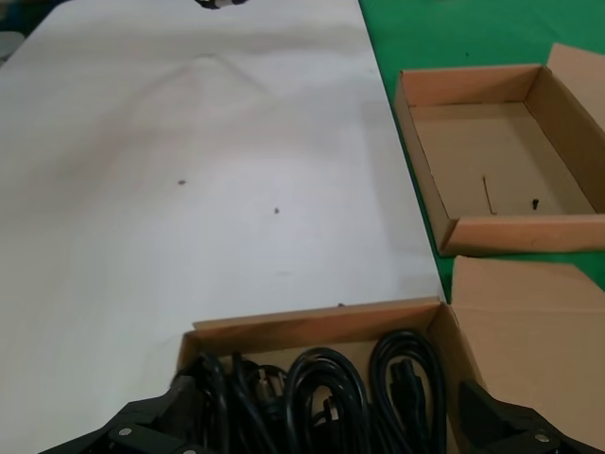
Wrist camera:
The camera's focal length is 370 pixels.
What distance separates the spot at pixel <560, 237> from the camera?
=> From the lens, the spot at pixel <560, 237> is about 12.8 inches away.
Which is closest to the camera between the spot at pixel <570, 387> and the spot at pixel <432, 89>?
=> For the spot at pixel <570, 387> versus the spot at pixel <432, 89>, closer to the camera is the spot at pixel <570, 387>.
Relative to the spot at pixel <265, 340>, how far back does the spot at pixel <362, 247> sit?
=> The spot at pixel <362, 247> is farther from the camera than the spot at pixel <265, 340> by 3.2 inches.
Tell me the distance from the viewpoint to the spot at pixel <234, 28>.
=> The spot at pixel <234, 28> is at a depth of 25.1 inches.
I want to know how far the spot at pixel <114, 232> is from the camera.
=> Along the camera's viewing axis, the spot at pixel <114, 232> is 14.6 inches out.
